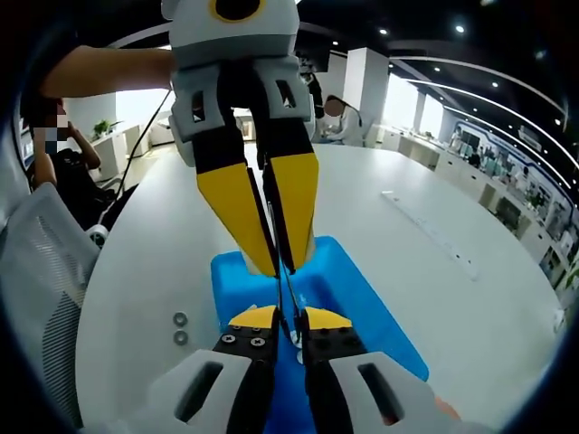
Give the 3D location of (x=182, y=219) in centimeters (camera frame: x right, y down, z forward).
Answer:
(-17.6, -0.3, 27.4)

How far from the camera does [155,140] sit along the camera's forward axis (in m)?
3.225

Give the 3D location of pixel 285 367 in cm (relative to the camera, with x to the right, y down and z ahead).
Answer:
(-0.5, 12.1, 12.4)

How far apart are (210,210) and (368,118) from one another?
2333mm

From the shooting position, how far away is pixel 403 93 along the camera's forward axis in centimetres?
341.4

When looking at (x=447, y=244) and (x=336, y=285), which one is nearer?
(x=336, y=285)

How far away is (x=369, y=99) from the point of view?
3185 mm

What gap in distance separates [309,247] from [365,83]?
4.303 metres

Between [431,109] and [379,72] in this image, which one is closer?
[379,72]

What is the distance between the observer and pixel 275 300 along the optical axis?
18.1 centimetres

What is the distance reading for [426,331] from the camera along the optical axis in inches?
5.85

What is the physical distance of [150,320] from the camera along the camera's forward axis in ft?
0.445

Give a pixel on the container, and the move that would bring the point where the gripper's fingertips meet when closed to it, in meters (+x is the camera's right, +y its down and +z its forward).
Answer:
(362, 299), offset (0.057, 0.006, 0.022)

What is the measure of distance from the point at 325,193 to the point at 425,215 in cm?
24.2

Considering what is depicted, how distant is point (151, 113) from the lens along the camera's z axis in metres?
2.798

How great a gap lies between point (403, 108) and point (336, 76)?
1.941m

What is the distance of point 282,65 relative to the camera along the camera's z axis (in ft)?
0.298

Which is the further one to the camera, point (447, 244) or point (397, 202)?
point (397, 202)
